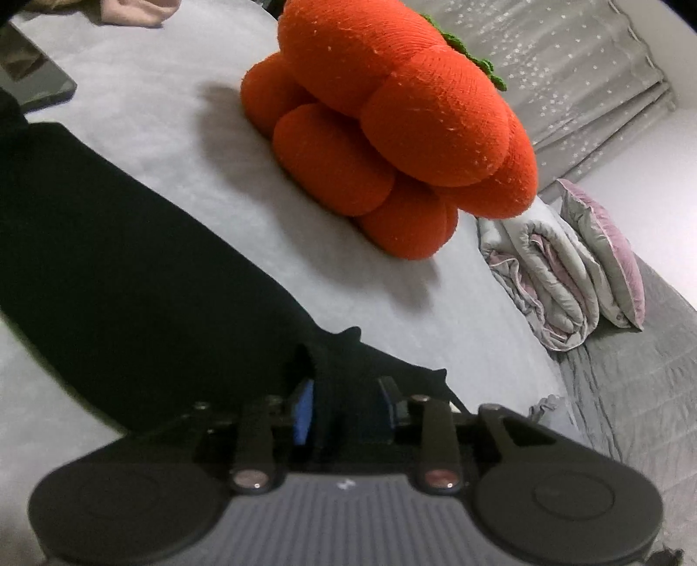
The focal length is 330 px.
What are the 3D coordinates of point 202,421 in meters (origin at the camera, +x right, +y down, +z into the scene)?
(-0.041, 0.033, 0.086)

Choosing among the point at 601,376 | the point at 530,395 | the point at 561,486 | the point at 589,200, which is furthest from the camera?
the point at 589,200

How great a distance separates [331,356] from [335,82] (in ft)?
0.663

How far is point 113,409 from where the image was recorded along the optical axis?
0.338ft

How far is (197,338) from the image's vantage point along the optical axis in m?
0.146

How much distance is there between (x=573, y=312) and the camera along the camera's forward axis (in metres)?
0.862

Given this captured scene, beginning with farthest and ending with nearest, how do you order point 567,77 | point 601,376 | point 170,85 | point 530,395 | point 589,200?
1. point 567,77
2. point 589,200
3. point 601,376
4. point 530,395
5. point 170,85

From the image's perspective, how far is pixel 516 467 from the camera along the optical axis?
2.39 inches

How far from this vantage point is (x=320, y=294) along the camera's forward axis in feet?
0.803

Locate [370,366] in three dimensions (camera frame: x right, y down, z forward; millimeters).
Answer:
(19, 41, 230)

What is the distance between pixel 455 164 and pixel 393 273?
0.507 feet

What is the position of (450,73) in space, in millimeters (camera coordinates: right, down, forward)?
(78, -173, 187)

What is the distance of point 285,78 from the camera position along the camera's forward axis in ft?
0.913

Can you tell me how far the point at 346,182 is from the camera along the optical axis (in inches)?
11.56

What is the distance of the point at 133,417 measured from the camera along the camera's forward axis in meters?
0.108

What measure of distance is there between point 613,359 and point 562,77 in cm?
185.3

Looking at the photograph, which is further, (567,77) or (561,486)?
(567,77)

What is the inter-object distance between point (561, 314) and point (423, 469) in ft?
3.489

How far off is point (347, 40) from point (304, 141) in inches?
4.47

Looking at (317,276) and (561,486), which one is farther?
(317,276)

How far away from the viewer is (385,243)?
1.176 feet

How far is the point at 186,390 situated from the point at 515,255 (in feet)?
3.091

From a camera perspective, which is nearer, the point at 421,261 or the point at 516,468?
the point at 516,468
